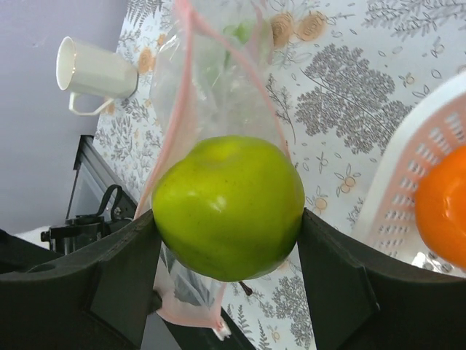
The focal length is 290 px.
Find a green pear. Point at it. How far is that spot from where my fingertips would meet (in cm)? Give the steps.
Where the fingertips would meet: at (230, 215), depth ~ 14.9 cm
Green pear: at (228, 203), depth ~ 10.9 cm
Forward = object depth - fingertip depth = 10.9 - 14.9 = -4.0 cm
Right of the fingertips ~ 0.0 cm
Down from the fingertips ~ -0.9 cm
Straight-line distance = sqrt(forward**2 + right**2 + down**2) = sqrt((-4.0)**2 + 0.0**2 + (-0.9)**2) = 4.1 cm
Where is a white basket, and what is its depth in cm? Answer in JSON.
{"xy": [431, 131], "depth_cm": 16.9}
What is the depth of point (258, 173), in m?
0.115
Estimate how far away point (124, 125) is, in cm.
55.4
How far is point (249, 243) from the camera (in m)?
0.112
